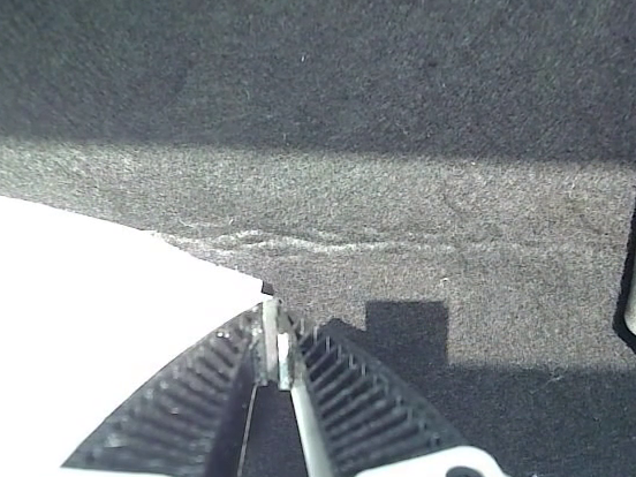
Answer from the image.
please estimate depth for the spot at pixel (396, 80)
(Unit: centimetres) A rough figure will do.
About 20 cm
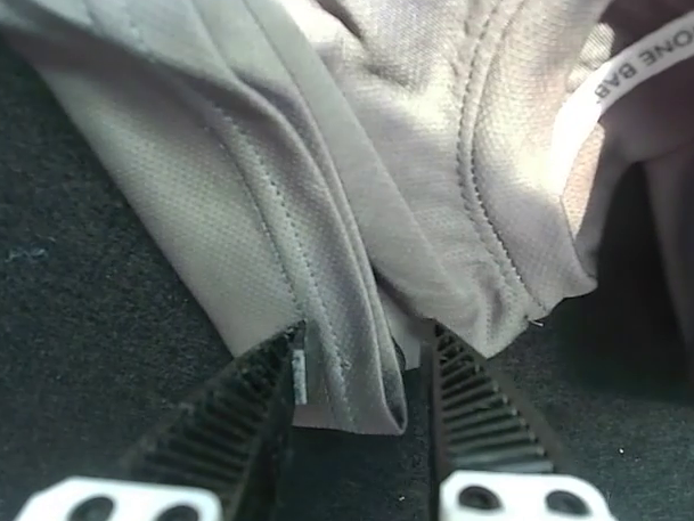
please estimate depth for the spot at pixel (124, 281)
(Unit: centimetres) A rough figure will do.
About 14 cm
